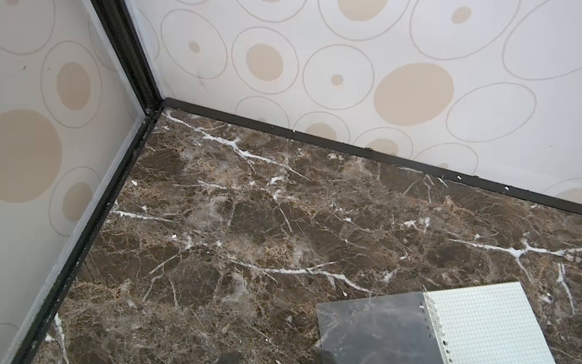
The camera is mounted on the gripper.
How far back from the small white notebook at (x=495, y=350) is the spot at (x=104, y=198) along the optical axis (cm)? Round it. Digits only. 8
The spot at (x=57, y=302) is how far from the camera (cm)? Round it. Digits only. 35
How much is the distance from the spot at (x=382, y=318) to the small white notebook at (x=495, y=350) (cm)? Round it. Digits only. 15
In this picture, how far from the camera is the spot at (x=65, y=332) (cm)? Round it. Digits only. 32
The spot at (x=104, y=198) is how far from the spot at (x=73, y=14) (cm)? Round it. Digits only. 25
Which of these two is further from the camera: the spot at (x=73, y=14), the spot at (x=457, y=106)? spot at (x=457, y=106)
How far away does the spot at (x=254, y=40) sit from the point where this was shot (cm)? Round it. Digits only. 42
